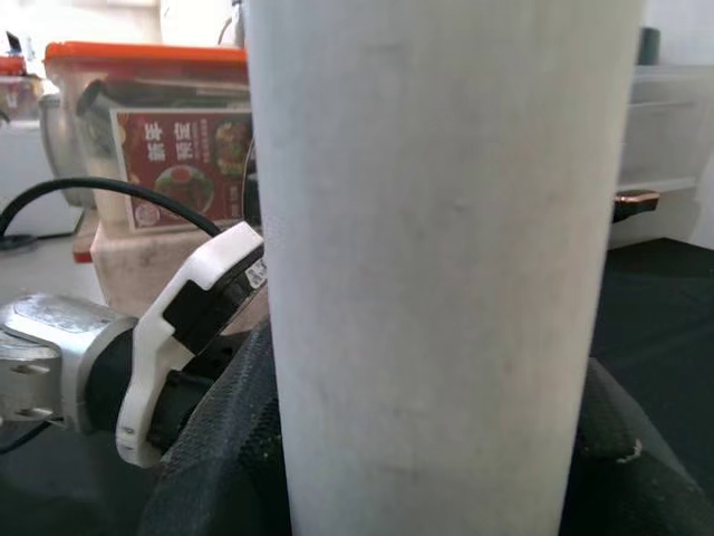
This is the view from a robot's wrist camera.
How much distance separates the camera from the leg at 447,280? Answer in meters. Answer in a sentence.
The distance from the camera to the leg at 447,280 is 0.052 meters.
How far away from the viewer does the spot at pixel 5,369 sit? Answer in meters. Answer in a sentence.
The spot at pixel 5,369 lies at roughly 0.202 meters from the camera.
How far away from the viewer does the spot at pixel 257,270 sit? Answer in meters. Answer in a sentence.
From the lens, the spot at pixel 257,270 is about 0.183 meters away.
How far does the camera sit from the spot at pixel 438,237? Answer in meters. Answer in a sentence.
The camera is separated from the spot at pixel 438,237 by 0.052 meters.
